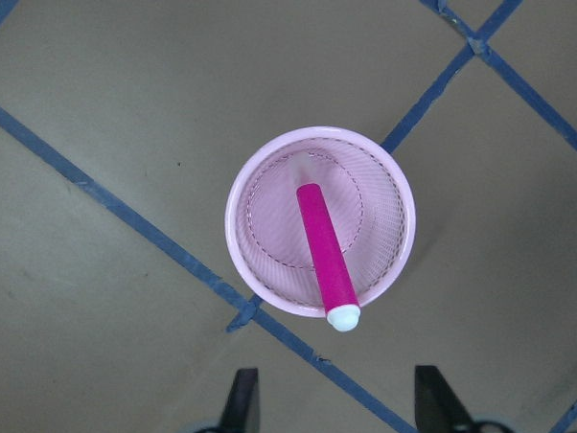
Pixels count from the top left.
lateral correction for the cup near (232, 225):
left
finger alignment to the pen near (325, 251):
0 centimetres left, then 4 centimetres up
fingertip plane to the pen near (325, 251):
6 centimetres
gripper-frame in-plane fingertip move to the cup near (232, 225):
4 centimetres left, then 5 centimetres up
